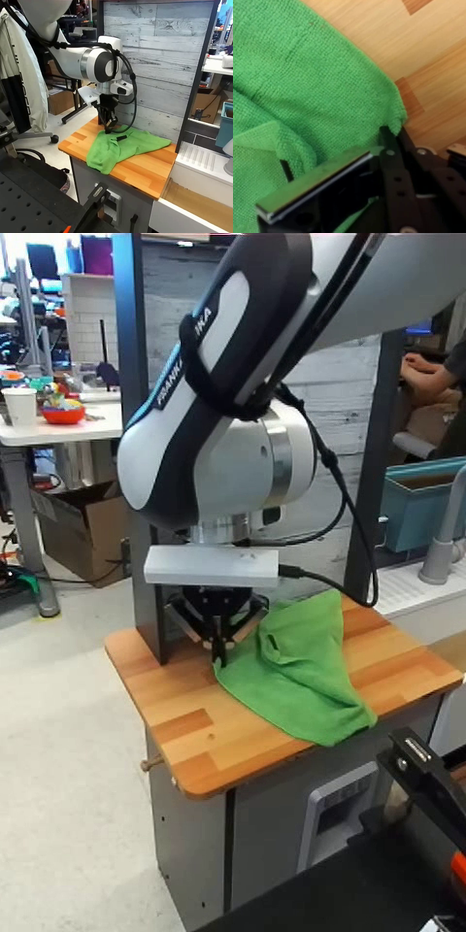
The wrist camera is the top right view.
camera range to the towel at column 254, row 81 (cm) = 16.4
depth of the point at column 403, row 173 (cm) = 10.1
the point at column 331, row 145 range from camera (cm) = 17.4
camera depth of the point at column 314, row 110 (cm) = 16.8
